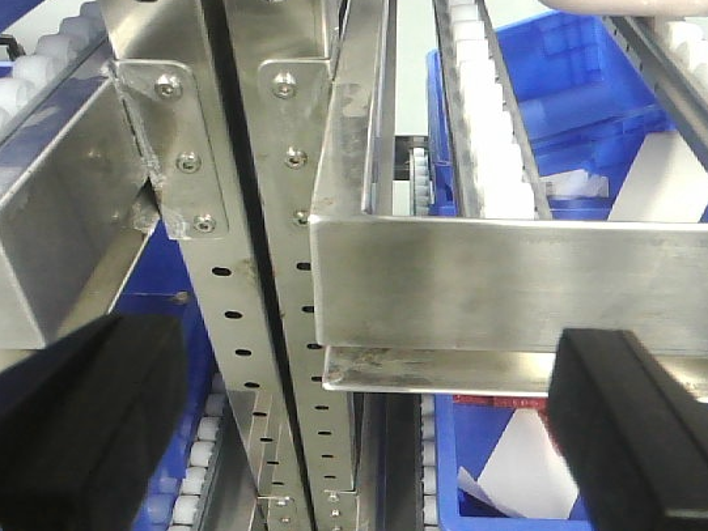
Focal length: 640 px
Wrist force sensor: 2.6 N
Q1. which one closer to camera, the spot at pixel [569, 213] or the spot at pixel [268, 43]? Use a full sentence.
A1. In the comparison between the spot at pixel [569, 213] and the spot at pixel [268, 43], the closer to the camera is the spot at pixel [268, 43].

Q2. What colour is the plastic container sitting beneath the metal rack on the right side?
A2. Blue

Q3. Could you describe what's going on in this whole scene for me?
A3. The view is a close look at a metal rack with upright posts full of holes and wide, shiny rails bolted on. Rows of small white rollers run along some of the rails, and blue plastic containers are visible behind and below. Two dark, blurry shapes poke in from the lower corners, probably the gripper's fingers.

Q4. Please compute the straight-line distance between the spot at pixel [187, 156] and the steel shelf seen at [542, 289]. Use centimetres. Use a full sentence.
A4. The straight-line distance between the spot at pixel [187, 156] and the steel shelf seen at [542, 289] is 21.3 centimetres.

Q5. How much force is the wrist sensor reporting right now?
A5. The wrist sensor is reporting 2.6 N.

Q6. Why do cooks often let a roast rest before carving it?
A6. To help it keep its juices

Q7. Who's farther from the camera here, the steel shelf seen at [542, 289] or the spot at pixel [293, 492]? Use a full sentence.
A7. When the steel shelf seen at [542, 289] and the spot at pixel [293, 492] are compared by camera distance, the farther is the spot at pixel [293, 492].

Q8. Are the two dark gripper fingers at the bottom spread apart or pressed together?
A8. Spread apart

